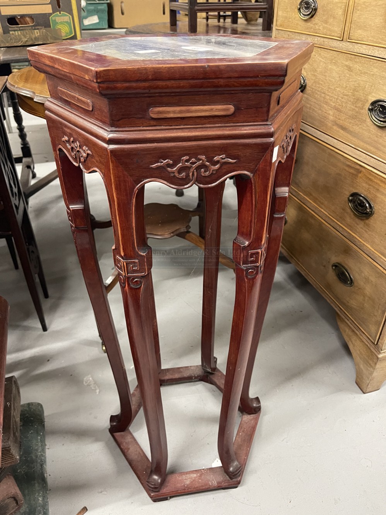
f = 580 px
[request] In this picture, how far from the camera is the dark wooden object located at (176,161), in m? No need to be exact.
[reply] Approximately 0.93 meters
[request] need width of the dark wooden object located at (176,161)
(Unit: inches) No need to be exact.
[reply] Approximately 14 inches
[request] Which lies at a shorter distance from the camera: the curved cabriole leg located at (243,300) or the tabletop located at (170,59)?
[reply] The tabletop
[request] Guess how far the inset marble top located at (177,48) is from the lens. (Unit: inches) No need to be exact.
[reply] Approximately 40 inches
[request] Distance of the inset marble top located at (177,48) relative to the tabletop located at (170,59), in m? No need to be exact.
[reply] Approximately 0.13 meters
